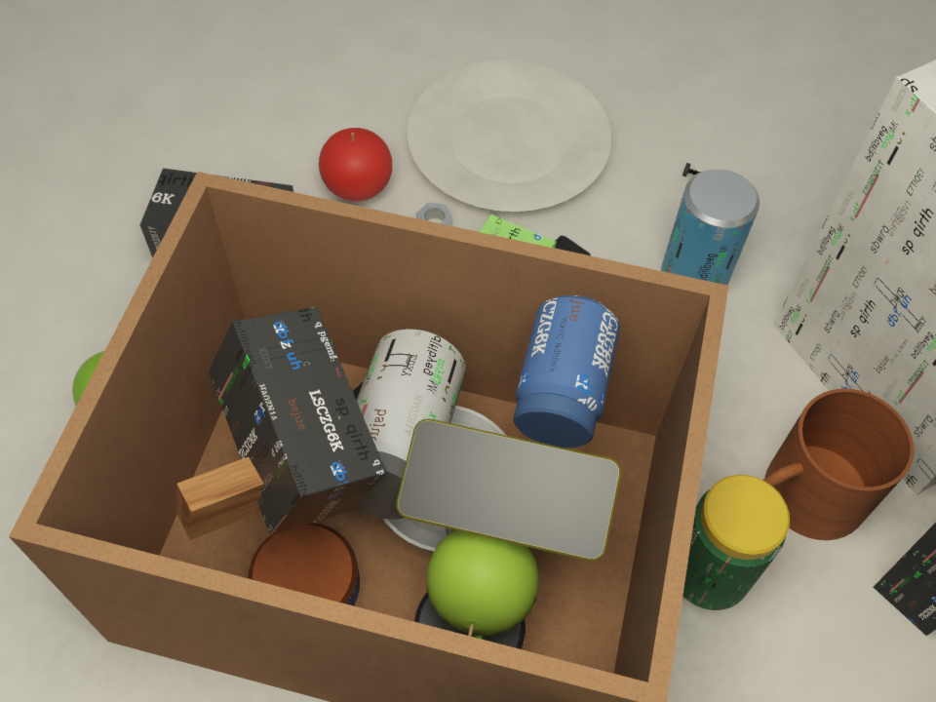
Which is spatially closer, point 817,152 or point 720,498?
point 720,498

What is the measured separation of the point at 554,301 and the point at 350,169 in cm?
34.3

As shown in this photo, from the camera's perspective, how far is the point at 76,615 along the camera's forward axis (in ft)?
2.71

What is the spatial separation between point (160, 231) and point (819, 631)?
0.66 meters

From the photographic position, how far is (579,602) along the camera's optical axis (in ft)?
2.75

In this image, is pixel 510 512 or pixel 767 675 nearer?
pixel 510 512

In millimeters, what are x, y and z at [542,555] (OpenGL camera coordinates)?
(61, -168, -857)

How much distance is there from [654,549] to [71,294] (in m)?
0.60

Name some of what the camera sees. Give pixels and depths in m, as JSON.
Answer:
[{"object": "block", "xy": [218, 497], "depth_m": 0.693}, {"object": "plate", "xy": [509, 136], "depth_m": 1.098}]

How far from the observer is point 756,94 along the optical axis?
114.5 centimetres

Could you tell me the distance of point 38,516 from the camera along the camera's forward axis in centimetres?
63.5

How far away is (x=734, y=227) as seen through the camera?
896mm

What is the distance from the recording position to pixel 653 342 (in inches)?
31.42

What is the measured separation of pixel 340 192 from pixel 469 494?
0.40 m

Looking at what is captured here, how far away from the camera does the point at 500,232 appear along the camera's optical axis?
3.082ft

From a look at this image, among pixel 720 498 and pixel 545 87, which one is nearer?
pixel 720 498

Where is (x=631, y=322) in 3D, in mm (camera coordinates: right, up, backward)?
(123, 22, -783)

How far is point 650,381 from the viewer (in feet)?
2.77
